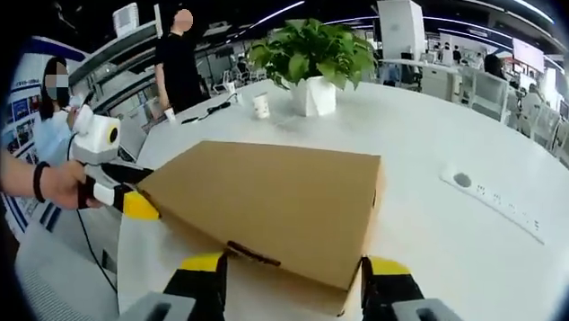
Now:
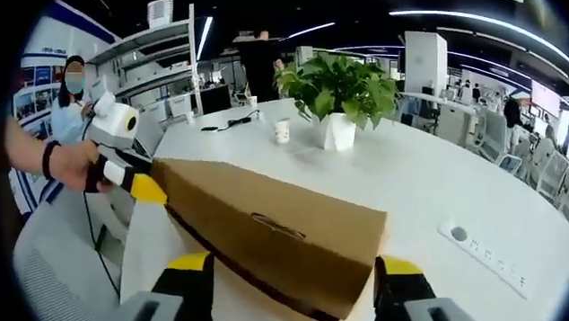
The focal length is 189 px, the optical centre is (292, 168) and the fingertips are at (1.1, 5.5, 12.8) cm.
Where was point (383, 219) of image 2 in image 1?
[377, 163]
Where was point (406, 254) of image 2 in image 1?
[408, 204]
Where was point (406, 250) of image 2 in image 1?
[407, 200]
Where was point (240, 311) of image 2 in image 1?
[251, 299]
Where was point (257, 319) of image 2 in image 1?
[268, 305]
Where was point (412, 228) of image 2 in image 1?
[410, 178]
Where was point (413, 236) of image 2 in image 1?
[413, 186]
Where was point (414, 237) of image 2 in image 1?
[414, 186]
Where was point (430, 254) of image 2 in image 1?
[434, 202]
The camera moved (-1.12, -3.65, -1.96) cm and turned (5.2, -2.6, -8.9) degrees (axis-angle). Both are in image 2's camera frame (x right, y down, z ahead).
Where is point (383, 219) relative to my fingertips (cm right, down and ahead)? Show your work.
In image 1: (377, 163)
Lens distortion: too large to triangulate
Depth: about 14.8 cm
Right of the camera: about 8.0 cm
Down from the camera: about 4.4 cm
From the fingertips = (right, down, depth) - fingertips = (8.0, 4.4, 14.8) - (1.1, 5.5, 12.8) = (6.9, -1.1, 2.0) cm
Between the fingers? no
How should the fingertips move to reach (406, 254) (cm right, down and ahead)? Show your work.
In image 1: (408, 204)
Lens distortion: too large to triangulate
Depth: about 24.1 cm
Right of the camera: about 18.3 cm
Down from the camera: about 13.7 cm
From the fingertips = (right, down, depth) - fingertips = (18.3, 13.7, 24.1) - (1.1, 5.5, 12.8) = (17.2, 8.2, 11.3) cm
Between the fingers? no
